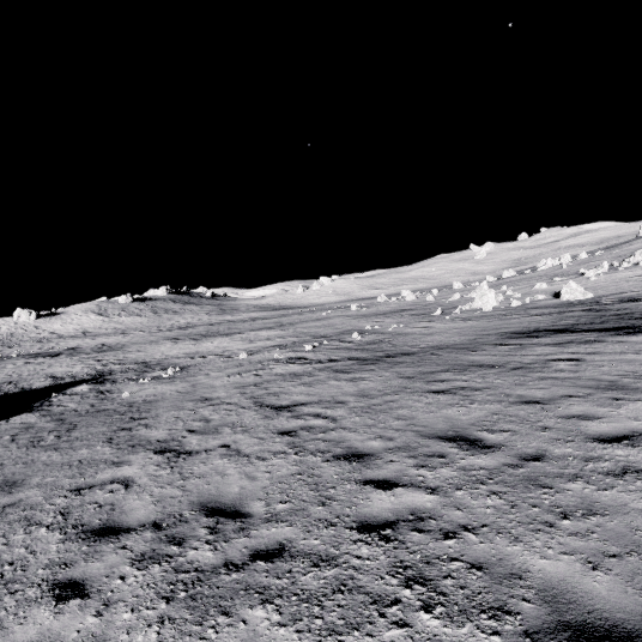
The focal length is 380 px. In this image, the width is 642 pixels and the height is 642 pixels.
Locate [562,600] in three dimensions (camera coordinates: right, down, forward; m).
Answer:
(2.06, 2.40, 3.21)

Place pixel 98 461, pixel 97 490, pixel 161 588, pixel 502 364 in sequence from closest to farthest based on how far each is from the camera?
pixel 161 588 < pixel 97 490 < pixel 98 461 < pixel 502 364

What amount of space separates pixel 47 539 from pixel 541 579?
641cm

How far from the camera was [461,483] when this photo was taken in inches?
209

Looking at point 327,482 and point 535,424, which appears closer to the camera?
point 327,482

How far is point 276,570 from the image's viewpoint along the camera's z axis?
404 centimetres

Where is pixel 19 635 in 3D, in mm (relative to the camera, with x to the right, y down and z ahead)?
(-3039, 3179, 3607)

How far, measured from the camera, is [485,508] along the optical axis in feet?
15.3

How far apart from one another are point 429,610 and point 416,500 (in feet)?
5.90

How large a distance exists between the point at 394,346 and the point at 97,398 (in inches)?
545

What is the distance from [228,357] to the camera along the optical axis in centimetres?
2331

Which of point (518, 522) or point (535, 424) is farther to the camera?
point (535, 424)

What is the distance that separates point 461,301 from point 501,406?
31350 millimetres

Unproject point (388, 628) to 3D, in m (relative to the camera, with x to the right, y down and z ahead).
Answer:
(0.57, 2.63, 3.15)

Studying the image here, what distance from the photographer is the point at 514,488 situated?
5015 millimetres

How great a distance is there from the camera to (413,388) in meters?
10.5

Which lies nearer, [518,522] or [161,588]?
[161,588]

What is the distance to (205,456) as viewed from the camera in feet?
25.3

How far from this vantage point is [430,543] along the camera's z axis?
415 centimetres

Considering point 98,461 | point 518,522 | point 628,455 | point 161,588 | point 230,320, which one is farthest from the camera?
point 230,320

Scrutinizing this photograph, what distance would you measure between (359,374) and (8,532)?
32.5ft

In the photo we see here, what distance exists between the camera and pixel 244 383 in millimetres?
14687

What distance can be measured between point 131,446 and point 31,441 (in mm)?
4639
